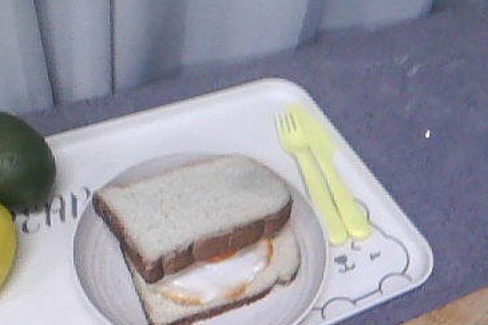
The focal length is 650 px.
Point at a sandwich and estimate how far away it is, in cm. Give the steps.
Position in the image: (203, 233)
Endpoints: (126, 262), (290, 208)
Span in pixels = √((290 − 126)² + (262 − 208)²) = 173 px
Physical span ≈ 12.8 cm
Distance from the camera = focal length × physical span ÷ span in pixels = 650 × 12.8 ÷ 173 = 48.1 cm
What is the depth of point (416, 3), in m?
0.789
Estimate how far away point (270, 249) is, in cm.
51.1
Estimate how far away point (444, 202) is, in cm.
60.0
